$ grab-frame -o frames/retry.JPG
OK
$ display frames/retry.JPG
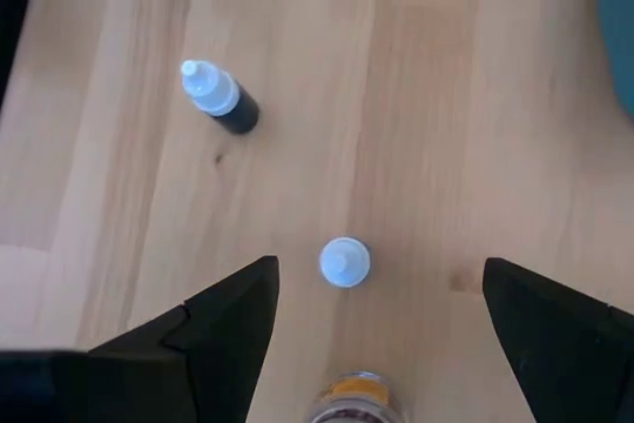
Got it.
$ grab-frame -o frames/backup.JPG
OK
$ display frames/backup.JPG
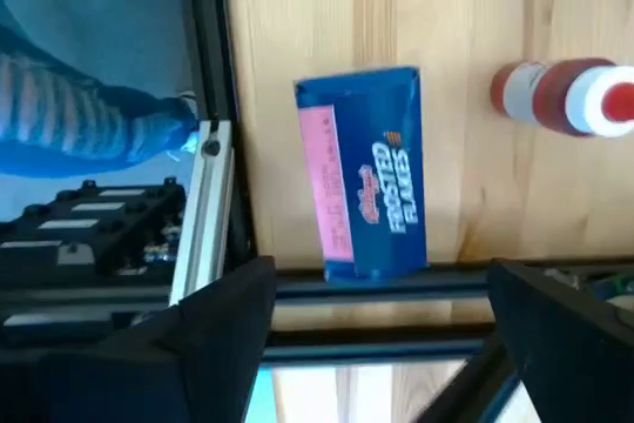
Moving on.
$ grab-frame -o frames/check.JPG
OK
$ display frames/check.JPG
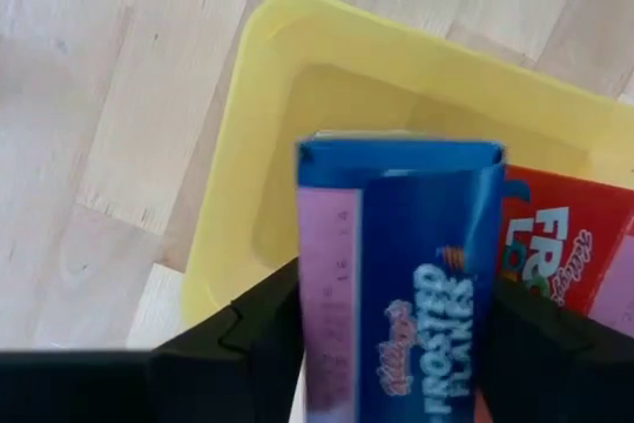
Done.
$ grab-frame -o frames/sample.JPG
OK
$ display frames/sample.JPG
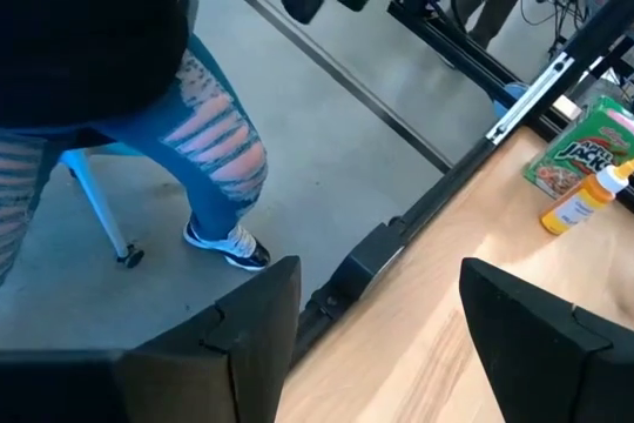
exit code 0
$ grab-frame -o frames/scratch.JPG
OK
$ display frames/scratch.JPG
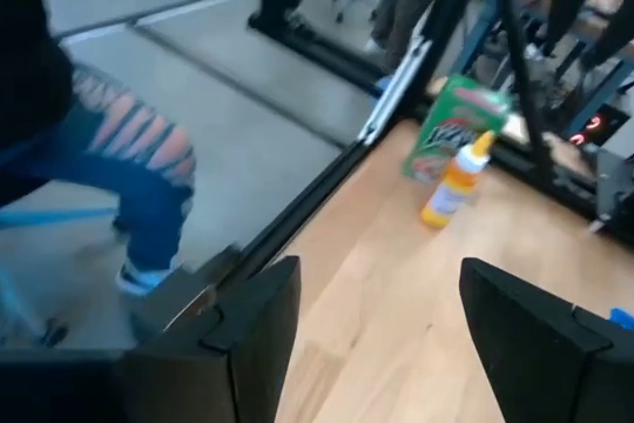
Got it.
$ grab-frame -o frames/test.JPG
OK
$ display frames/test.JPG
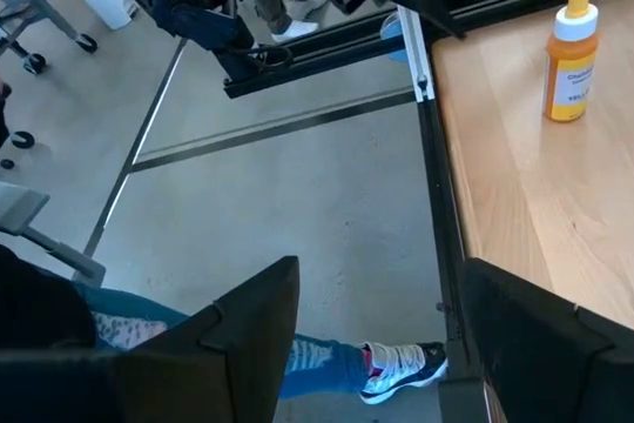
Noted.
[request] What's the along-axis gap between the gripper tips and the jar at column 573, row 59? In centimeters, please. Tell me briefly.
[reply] The jar at column 573, row 59 is 22.0 cm ahead.
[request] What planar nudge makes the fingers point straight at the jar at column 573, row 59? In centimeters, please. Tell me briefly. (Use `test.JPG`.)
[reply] 16.3 cm to the right and 6.2 cm up should do it.
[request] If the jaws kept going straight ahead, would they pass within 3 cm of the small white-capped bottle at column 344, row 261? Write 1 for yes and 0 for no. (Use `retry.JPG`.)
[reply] 1
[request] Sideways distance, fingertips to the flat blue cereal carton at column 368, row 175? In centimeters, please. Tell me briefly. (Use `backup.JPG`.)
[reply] 0.4 cm to the left.
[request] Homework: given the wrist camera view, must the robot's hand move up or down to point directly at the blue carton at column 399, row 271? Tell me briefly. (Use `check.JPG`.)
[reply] Up, in the image.
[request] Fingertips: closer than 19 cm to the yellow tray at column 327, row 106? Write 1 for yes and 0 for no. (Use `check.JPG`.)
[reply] 1
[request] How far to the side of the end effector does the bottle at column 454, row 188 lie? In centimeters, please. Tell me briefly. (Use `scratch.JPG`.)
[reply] Close to 9.5 cm to the right.
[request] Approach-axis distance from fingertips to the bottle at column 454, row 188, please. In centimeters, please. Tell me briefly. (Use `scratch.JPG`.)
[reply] Estimated 27.2 cm.
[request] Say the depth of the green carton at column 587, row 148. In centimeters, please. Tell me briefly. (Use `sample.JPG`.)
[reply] The green carton at column 587, row 148 sits about 44.2 cm away.
